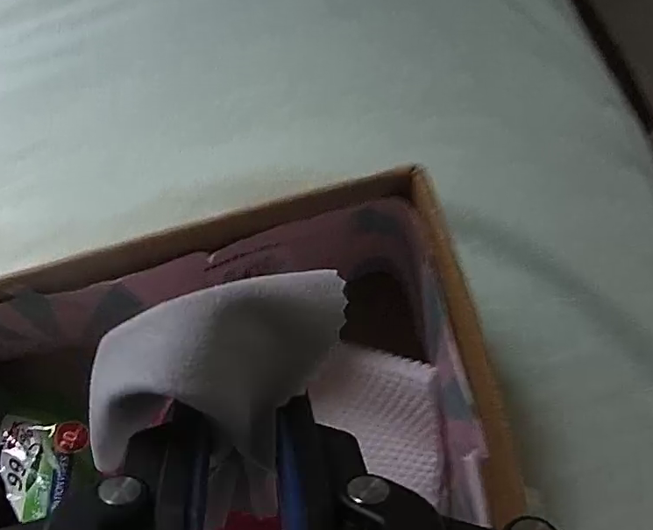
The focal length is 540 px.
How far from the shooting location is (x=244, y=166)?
26.3 centimetres

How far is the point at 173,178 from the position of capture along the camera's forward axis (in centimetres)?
26.5

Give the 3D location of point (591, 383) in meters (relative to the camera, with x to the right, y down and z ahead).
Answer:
(0.124, 0.054, 0.222)

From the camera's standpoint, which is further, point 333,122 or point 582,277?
point 333,122

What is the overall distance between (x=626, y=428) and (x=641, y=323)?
0.160ft

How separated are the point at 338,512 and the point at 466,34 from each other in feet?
0.86

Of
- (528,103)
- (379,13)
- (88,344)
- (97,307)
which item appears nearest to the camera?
(97,307)

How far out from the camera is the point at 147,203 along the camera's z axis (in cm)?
26.4

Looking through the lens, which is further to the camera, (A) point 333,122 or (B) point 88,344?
(A) point 333,122

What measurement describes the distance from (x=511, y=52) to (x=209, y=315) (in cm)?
23.3

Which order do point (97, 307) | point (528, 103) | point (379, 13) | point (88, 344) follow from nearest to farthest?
point (97, 307)
point (88, 344)
point (528, 103)
point (379, 13)

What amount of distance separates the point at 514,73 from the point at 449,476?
199 millimetres

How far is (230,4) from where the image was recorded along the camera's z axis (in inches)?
11.31

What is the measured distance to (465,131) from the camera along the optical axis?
0.839 ft

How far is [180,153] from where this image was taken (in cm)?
26.8

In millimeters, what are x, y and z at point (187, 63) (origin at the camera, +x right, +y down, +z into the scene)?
(-76, -114, 281)

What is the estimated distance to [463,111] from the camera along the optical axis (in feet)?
0.85

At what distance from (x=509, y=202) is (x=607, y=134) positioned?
0.232 feet

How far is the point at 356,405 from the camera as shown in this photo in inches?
7.72

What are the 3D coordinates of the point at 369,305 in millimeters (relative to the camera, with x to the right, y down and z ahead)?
(18, 17, 227)

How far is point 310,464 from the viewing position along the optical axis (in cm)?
8.8

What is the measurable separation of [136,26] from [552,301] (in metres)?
0.28

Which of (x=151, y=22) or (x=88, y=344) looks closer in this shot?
(x=88, y=344)
